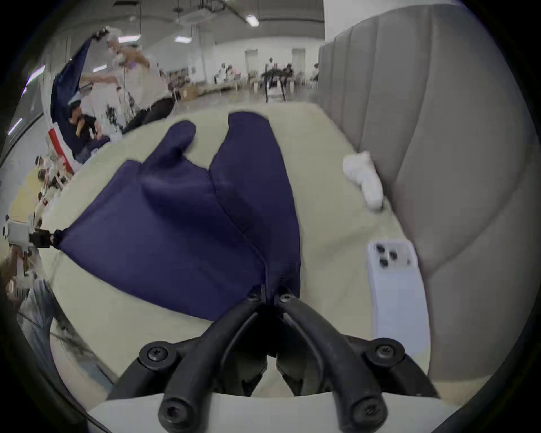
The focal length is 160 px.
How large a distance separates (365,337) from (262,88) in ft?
25.940

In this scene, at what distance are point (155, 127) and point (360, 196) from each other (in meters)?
1.050

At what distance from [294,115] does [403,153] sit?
50.9cm

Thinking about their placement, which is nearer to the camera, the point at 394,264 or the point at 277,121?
the point at 394,264

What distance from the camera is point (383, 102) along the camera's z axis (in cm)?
19.5

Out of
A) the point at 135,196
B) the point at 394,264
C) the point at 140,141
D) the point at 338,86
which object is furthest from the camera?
the point at 140,141

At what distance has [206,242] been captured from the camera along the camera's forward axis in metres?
0.196

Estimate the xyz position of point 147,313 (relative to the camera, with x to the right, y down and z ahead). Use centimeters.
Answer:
(-16.4, 12.8, 14.7)

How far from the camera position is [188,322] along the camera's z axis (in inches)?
4.37

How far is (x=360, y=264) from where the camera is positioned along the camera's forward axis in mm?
172

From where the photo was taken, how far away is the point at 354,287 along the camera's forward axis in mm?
155

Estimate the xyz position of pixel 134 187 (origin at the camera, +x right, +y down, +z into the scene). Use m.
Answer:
(-0.270, -0.058, 0.241)

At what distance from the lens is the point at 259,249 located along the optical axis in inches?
7.27

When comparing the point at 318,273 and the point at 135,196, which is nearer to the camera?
the point at 318,273

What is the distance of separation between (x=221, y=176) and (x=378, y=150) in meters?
0.306

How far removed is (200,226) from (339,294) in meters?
0.194

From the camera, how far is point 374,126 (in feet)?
0.810

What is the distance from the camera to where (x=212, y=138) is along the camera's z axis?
0.430m

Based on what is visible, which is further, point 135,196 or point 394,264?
point 135,196

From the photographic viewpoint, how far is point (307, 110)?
62.5 cm

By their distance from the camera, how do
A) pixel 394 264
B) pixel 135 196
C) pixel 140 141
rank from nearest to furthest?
1. pixel 394 264
2. pixel 135 196
3. pixel 140 141

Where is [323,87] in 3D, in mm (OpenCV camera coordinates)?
(246, -601, 558)

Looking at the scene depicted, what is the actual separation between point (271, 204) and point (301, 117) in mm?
498
